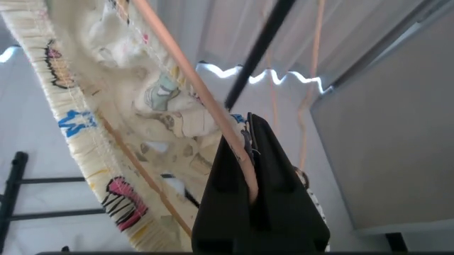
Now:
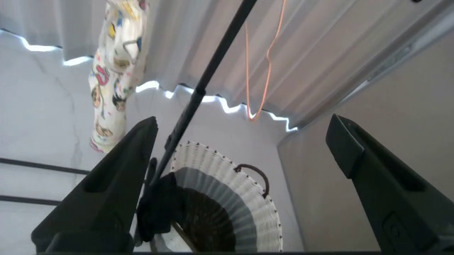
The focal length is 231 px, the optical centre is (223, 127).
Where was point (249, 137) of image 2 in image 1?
[279, 106]
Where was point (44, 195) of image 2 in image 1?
[99, 202]
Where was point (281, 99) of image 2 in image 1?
[310, 58]
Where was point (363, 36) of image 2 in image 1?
out of view
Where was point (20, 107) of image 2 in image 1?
[55, 122]
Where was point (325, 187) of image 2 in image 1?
[367, 153]
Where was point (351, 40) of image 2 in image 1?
out of view
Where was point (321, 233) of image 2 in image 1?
[364, 199]
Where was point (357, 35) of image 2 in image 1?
out of view
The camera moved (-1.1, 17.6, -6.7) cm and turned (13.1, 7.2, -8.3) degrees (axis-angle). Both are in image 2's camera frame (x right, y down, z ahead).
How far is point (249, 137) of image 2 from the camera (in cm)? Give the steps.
In image 1: (279, 106)
Lens distortion: small
Corrected for the turn = (279, 106) rotated by (-13.1, -7.2, 8.3) degrees = (248, 165)
Parallax in y = 165 - 137 = 28 px
Pixels from centre = 165 - 127 = 38 px
Depth = (focal length × move down - pixels from centre × move ahead) / parallax = (231 × 17.6 - 38 × (-6.7)) / 28 = (4065.6 - (-254.6)) / 28 = 4320.2 / 28 = 154.3 cm
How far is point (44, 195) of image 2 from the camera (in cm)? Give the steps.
In image 1: (99, 202)
Lens distortion: small
Corrected for the turn = (99, 202) rotated by (-13.1, -7.2, 8.3) degrees = (26, 250)
Parallax in y = 250 - 195 = 55 px
Pixels from centre = 250 - 127 = 123 px
Depth = (focal length × move down - pixels from centre × move ahead) / parallax = (231 × 17.6 - 123 × (-6.7)) / 55 = (4065.6 - (-824.1)) / 55 = 4889.7 / 55 = 88.9 cm
